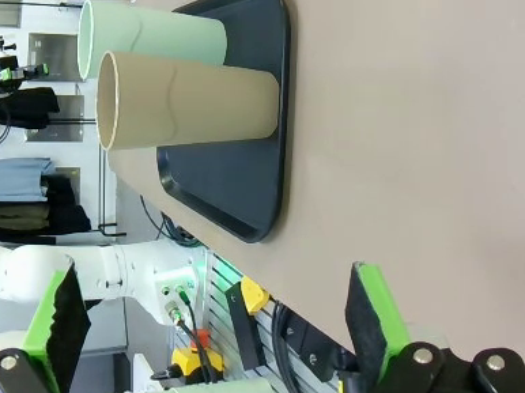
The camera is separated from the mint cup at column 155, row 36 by 51.0 centimeters.
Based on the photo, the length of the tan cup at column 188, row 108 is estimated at 16.8 centimeters.
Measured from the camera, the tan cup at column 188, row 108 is 40.8 centimeters away.
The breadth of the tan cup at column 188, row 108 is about 7.3 centimeters.
